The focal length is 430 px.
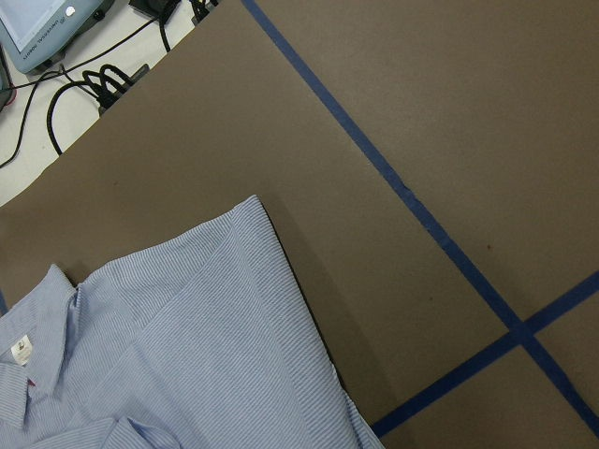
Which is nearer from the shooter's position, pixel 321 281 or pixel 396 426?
pixel 396 426

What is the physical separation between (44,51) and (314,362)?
61.8cm

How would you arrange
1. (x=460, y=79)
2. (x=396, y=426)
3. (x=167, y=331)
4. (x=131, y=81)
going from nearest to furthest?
(x=396, y=426) < (x=460, y=79) < (x=167, y=331) < (x=131, y=81)

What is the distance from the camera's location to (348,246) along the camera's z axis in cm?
34.3

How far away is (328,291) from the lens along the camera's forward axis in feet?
1.121

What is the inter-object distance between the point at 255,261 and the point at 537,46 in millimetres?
272

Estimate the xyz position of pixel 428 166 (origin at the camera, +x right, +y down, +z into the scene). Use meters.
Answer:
(0.098, -0.043, 0.334)

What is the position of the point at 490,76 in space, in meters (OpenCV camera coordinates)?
(0.146, -0.113, 0.331)

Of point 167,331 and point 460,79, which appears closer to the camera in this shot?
point 460,79

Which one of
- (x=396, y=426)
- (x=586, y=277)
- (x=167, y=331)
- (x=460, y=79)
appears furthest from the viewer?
(x=167, y=331)

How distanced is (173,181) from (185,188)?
0.056 feet

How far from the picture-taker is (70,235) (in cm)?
44.7

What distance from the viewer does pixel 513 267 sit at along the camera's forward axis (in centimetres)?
30.0

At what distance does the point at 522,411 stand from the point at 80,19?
0.709 meters

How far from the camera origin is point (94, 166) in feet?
1.491

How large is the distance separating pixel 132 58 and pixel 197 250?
1.203ft

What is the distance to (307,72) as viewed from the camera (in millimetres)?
388

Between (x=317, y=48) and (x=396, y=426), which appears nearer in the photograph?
(x=396, y=426)

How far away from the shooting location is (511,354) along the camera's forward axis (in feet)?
0.951

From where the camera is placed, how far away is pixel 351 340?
328mm

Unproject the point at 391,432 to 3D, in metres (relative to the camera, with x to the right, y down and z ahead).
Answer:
(0.064, 0.148, 0.305)

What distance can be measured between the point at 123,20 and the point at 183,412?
0.552m

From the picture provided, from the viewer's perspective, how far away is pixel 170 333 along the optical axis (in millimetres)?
379
